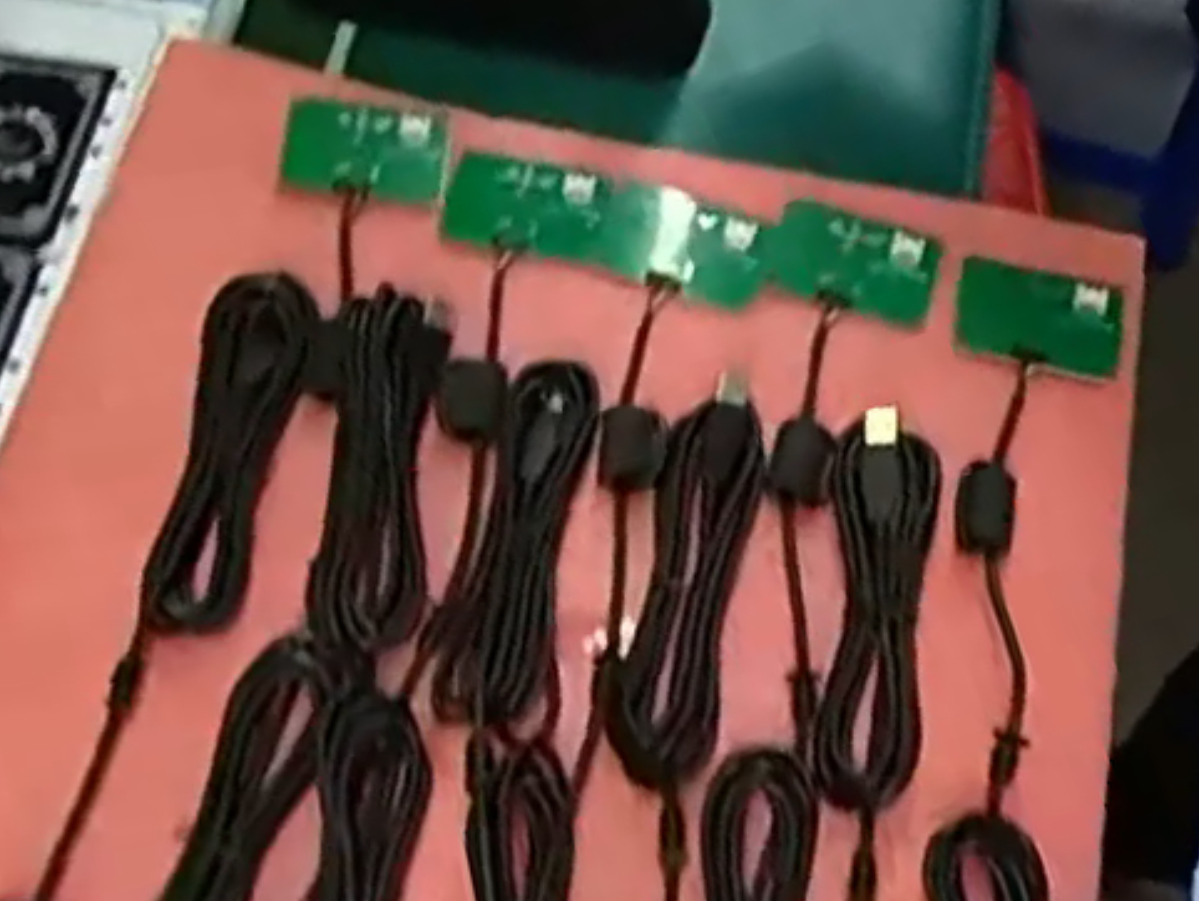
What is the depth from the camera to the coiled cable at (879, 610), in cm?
51.5
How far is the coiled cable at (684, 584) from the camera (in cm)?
52.3
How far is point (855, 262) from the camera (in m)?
0.588
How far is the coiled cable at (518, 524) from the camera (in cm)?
53.4
